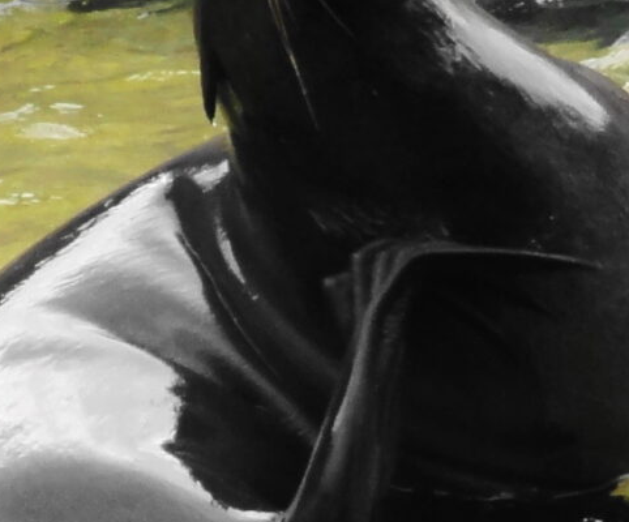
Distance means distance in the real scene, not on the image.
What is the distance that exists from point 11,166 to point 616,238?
6075 millimetres

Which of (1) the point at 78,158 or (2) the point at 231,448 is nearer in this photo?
(2) the point at 231,448

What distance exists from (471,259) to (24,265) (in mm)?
1398

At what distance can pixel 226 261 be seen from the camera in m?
7.39

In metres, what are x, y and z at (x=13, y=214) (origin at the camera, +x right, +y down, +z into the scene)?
(-0.88, -0.14, 11.81)

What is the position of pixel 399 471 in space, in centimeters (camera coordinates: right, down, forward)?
(15, 37, 720)

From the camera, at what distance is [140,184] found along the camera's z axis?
26.1 ft

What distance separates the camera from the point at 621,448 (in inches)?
278

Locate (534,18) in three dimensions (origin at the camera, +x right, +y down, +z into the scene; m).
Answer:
(0.81, -0.89, 14.89)

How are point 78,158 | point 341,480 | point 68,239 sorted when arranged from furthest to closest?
1. point 78,158
2. point 68,239
3. point 341,480

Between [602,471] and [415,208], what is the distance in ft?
2.24

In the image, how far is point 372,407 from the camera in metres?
6.26

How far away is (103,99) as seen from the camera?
46.1ft

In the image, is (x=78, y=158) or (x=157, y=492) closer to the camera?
(x=157, y=492)

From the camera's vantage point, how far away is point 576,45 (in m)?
14.2

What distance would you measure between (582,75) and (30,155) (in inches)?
233

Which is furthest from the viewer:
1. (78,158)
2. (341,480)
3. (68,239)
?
(78,158)

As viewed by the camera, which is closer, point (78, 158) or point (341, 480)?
point (341, 480)

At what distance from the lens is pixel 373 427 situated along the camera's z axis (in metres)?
6.26

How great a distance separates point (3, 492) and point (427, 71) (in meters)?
1.03

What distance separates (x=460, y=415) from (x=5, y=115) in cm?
704

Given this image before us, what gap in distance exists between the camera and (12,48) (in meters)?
15.6

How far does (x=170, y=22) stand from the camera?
15.8 meters
